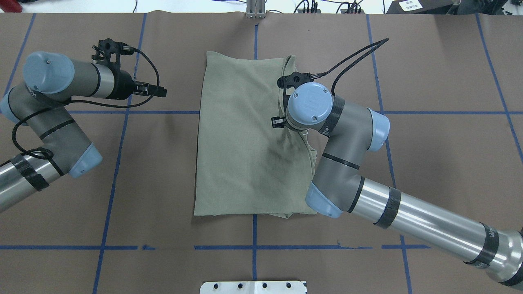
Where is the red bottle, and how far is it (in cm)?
(7, 6), 111.8 cm
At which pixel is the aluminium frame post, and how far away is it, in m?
(255, 9), 0.986 m
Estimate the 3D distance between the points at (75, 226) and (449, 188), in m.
1.04
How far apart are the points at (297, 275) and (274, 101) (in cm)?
50.8
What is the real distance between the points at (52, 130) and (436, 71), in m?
1.11
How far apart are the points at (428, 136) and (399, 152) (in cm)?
11.1
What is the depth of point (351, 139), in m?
0.53
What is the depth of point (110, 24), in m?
1.02
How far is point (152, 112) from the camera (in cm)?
89.7
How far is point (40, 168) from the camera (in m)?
0.56
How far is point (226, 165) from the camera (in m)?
0.83
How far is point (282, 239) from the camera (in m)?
0.77
